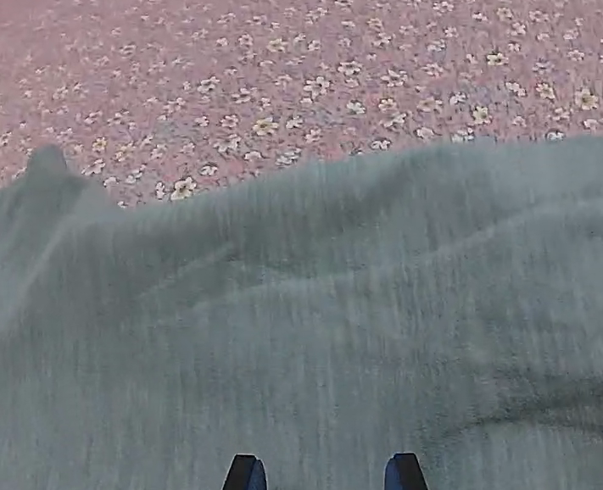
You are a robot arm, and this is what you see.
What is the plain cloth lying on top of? A pink floral fabric
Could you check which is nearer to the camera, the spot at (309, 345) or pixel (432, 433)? pixel (432, 433)
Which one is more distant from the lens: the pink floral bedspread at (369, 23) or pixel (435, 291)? pink floral bedspread at (369, 23)
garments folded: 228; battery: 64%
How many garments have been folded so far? So far, 228 garments have been folded.
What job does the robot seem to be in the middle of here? It looks like it is about to handle a piece of cloth, perhaps to fold or move it.
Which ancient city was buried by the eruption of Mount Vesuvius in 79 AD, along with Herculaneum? Pompeii was buried by that eruption.
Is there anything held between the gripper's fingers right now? Nothing that can be seen
